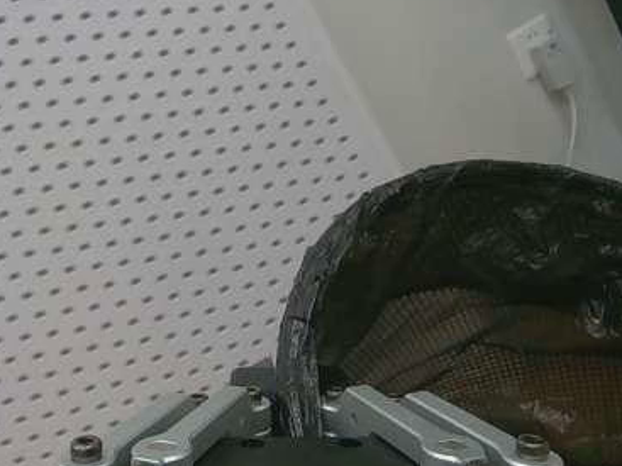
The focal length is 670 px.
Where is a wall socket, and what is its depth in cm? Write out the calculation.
Pixel: (533, 34)
Edges: (516, 57), (557, 36)
Size in the image = √((557 − 516)² + (57 − 36)²) = 46 px
Physical size ≈ 7.1 cm
Distance = focal length × physical size ÷ size in the image = 670 × 7.1 ÷ 46 = 103.4 cm
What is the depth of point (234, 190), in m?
0.486
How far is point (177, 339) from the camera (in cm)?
48.4
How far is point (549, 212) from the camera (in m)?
0.273
